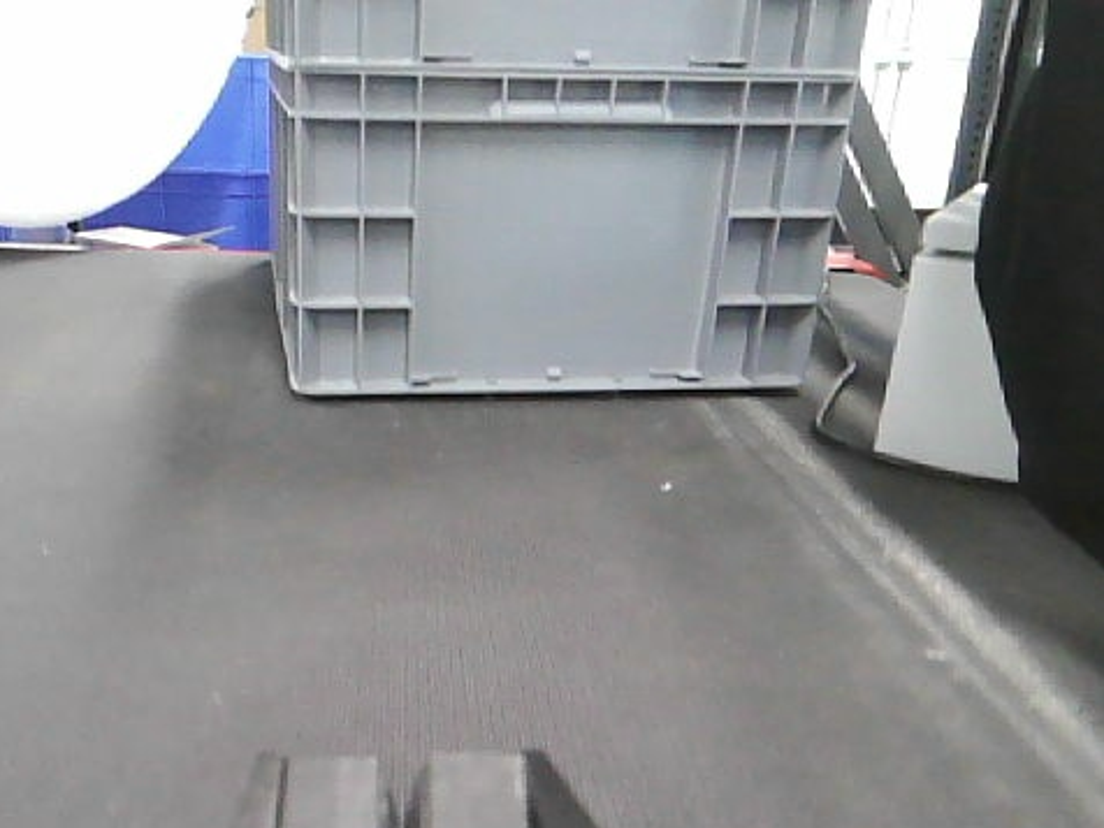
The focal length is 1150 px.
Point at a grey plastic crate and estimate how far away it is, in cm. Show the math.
Location: (564, 195)
Endpoints: (563, 77), (563, 390)
Apparent span = 390 - 77 = 313 px
Physical span ≈ 22.3 cm
Depth = focal length · physical span / apparent span = 1150 · 22.3 / 313 = 81.9 cm
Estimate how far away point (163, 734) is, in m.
0.46
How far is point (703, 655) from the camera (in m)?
0.53
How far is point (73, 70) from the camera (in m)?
1.28
